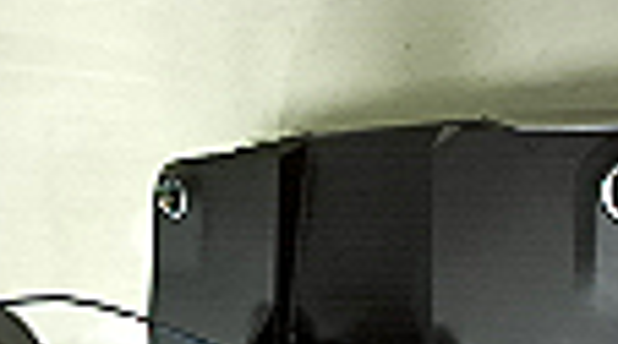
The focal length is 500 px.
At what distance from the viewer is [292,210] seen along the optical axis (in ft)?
1.925

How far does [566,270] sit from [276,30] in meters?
0.699

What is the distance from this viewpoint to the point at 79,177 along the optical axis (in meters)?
1.362

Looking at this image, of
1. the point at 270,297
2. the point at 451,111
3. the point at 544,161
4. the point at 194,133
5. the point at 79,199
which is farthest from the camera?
the point at 79,199

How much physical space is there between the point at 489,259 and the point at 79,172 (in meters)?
1.212

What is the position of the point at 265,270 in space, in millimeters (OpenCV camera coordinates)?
(-50, 115, 576)

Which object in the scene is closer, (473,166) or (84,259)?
(473,166)

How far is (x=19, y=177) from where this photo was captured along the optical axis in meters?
1.573

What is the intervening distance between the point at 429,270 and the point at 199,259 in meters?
0.312

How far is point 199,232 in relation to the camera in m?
0.655

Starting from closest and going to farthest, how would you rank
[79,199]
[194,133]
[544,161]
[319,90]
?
[544,161] → [319,90] → [194,133] → [79,199]

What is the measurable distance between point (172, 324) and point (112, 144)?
718 millimetres

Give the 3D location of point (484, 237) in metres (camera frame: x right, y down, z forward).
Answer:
(0.154, 0.058, 0.421)

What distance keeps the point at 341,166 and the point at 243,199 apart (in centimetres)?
12.9

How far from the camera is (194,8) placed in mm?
1065

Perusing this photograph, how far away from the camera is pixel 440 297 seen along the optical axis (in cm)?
43.9

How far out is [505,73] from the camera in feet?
2.245

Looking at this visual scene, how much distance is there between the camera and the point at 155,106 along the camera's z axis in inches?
45.41

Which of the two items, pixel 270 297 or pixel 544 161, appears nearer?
pixel 544 161

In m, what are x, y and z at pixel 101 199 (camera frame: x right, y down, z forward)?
(-0.522, 0.071, 1.304)

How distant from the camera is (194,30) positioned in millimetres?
1067

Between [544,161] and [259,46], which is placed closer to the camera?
[544,161]

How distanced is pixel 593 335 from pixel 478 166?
16.6 cm
